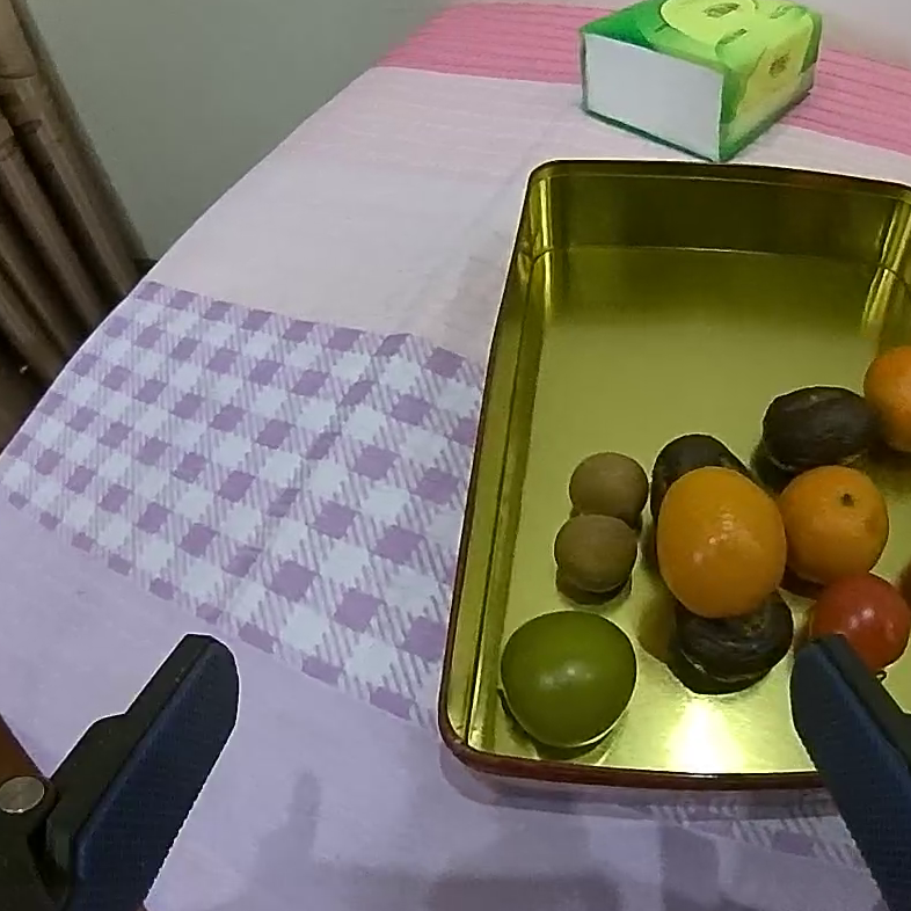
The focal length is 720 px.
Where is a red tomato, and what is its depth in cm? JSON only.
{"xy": [862, 607], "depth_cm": 18.1}
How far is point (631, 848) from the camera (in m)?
0.172
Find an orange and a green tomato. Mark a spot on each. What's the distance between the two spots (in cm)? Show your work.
Orange: pixel (721, 545), depth ≈ 17.1 cm
Green tomato: pixel (566, 665), depth ≈ 17.5 cm
Gap across the image ≈ 4.9 cm
Depth gap = 17.5 − 17.1 = 0.4 cm
Total distance = √(gap across the image² + depth gap²) = √(4.9² + 0.4²) = 4.9 cm
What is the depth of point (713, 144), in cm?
34.8
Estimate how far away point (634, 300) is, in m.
0.292
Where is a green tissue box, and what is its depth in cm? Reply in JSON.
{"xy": [694, 68], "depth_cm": 32.2}
